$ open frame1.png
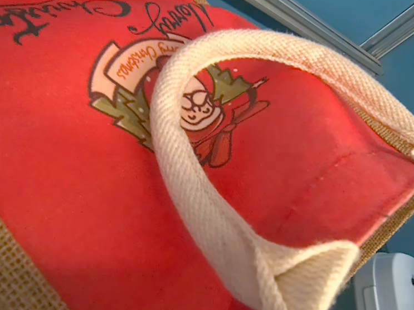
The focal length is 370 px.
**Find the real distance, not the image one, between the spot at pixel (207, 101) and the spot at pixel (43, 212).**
About 3.9 inches apart.

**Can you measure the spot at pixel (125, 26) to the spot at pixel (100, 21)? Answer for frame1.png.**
0.5 inches or so.

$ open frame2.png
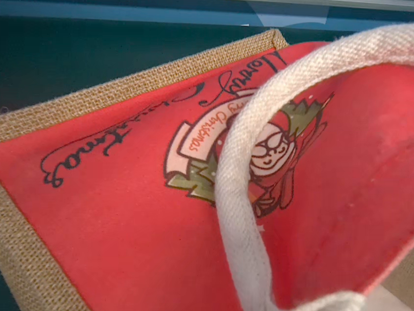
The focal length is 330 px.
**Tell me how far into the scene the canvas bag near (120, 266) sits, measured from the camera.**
5.2 inches.

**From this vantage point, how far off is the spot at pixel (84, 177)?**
6.1 inches from the camera.

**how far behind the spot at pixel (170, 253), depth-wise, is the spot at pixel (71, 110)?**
I'd say 2.0 inches.

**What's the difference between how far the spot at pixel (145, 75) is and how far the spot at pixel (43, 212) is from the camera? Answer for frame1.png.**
Just about 2.3 inches.

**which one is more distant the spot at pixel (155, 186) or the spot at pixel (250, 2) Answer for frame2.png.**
The spot at pixel (250, 2) is further.

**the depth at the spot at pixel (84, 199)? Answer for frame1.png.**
Maybe 5.1 inches.

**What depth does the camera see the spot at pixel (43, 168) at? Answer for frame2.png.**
About 6.5 inches from the camera.

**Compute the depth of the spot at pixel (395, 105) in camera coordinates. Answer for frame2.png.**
Its depth is about 3.6 inches.

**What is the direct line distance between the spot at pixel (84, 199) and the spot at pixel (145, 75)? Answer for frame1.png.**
Straight line: 2.8 inches.

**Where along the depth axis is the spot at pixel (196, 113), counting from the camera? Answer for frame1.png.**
7.5 inches from the camera.

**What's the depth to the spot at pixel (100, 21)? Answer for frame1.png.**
7.4 inches, roughly.

